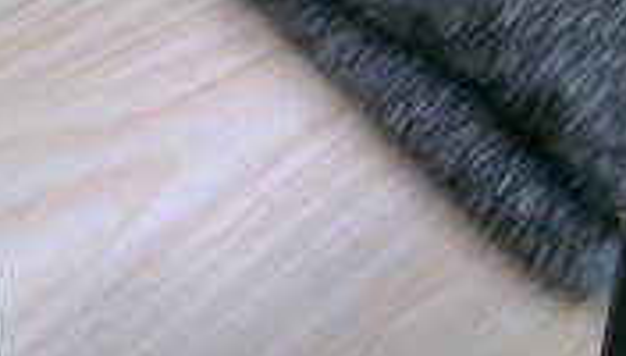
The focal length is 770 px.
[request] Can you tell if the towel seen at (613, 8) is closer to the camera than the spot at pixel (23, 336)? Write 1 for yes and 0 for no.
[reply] 0
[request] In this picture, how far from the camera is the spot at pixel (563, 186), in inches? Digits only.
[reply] 7
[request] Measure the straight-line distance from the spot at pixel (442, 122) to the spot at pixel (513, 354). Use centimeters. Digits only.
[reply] 5
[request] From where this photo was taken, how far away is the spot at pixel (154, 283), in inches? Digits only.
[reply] 6
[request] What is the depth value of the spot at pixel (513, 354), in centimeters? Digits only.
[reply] 15
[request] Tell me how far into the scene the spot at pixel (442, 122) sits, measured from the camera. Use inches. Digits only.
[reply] 7
